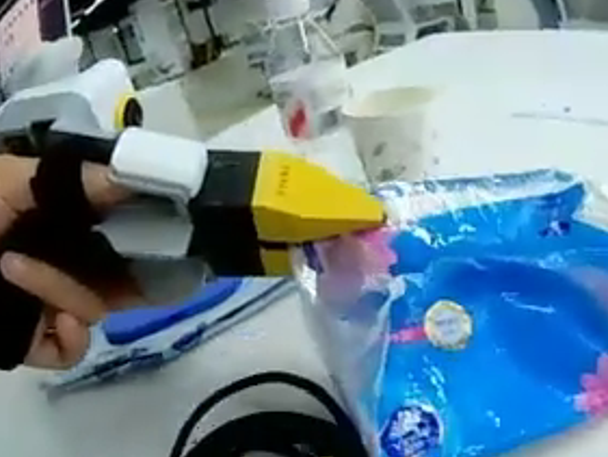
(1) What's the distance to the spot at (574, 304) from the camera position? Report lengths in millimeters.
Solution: 146 mm
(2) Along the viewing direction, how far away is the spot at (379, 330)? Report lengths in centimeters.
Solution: 14.3 cm
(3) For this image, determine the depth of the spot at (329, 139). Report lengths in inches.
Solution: 13.4 in
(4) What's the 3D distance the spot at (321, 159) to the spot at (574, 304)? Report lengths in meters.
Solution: 0.236 m
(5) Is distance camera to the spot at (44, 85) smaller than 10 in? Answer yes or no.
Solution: yes
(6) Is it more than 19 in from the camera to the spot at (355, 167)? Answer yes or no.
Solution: no
